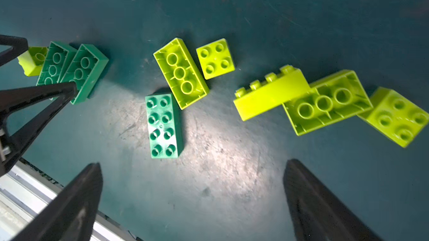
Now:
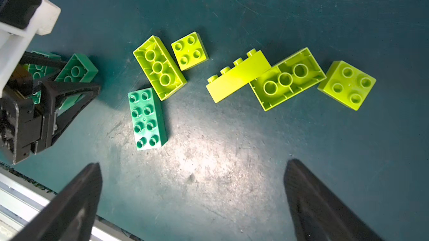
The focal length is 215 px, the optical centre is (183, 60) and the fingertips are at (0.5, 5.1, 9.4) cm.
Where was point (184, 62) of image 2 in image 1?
[209, 71]
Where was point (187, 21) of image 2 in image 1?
[215, 25]
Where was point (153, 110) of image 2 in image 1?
[171, 118]
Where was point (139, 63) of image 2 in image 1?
[159, 65]
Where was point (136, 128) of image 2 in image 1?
[152, 136]
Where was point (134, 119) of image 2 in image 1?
[151, 125]
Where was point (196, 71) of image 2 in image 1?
[220, 80]
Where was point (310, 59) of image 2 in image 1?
[356, 84]
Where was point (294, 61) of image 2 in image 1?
[335, 84]
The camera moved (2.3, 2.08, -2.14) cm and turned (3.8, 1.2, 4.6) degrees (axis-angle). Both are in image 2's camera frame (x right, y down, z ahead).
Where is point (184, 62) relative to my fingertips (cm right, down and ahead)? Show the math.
Same point in image 1: (209, 71)
Lens distortion: small
Corrected for the turn = (209, 71) rotated by (-3.8, -1.2, -4.6) degrees = (206, 83)
Shift in x = 206 - 184 = 22 px
Pixels from centre = 206 - 183 = 23 px
Depth = (focal length · move right - pixels from centre · move ahead) / shift = (215 · 2.3 - 23 · (-2.14)) / 22 = (494.5 - (-49.22)) / 22 = 543.72 / 22 = 24.7 cm
Right of the camera = (x - centre x) · depth / focal length = (184 - 183) · 24.7 / 215 = 0.1 cm
Down from the camera = (y - centre y) · depth / focal length = (62 - 60) · 24.7 / 215 = 0.2 cm
From the fingertips = (right, down, depth) - fingertips = (0.1, 0.2, 24.7) - (0.5, 5.1, 9.4) = (-0.4, -4.9, 15.3) cm
Would the fingertips close on that exact spot? no
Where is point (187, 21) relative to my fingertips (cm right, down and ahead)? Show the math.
Same point in image 1: (215, 25)
Lens distortion: small
Corrected for the turn = (215, 25) rotated by (-3.8, -1.2, -4.6) degrees = (208, 37)
Shift in x = 208 - 187 = 21 px
Pixels from centre = 208 - 183 = 25 px
Depth = (focal length · move right - pixels from centre · move ahead) / shift = (215 · 2.3 - 25 · (-2.14)) / 21 = (494.5 - (-53.5)) / 21 = 548 / 21 = 26.1 cm
Right of the camera ≈ 0.6 cm
Down from the camera ≈ -4.3 cm
From the fingertips = (right, down, depth) - fingertips = (0.6, -4.3, 26.1) - (0.5, 5.1, 9.4) = (0.1, -9.4, 16.7) cm
Would the fingertips close on that exact spot? no
